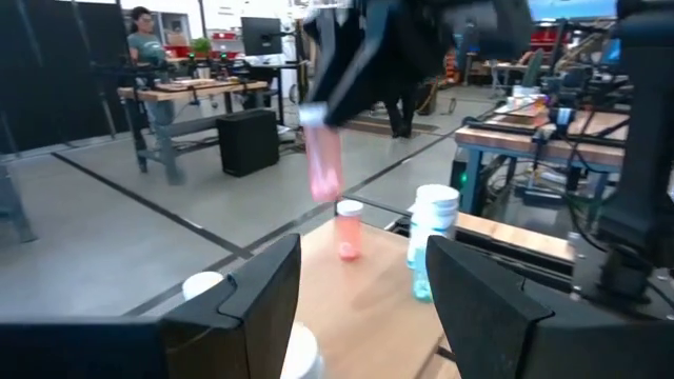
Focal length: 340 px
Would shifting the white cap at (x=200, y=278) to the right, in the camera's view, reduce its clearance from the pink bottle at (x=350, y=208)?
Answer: Yes.
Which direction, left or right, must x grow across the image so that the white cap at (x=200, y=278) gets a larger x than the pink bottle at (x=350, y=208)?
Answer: Left.
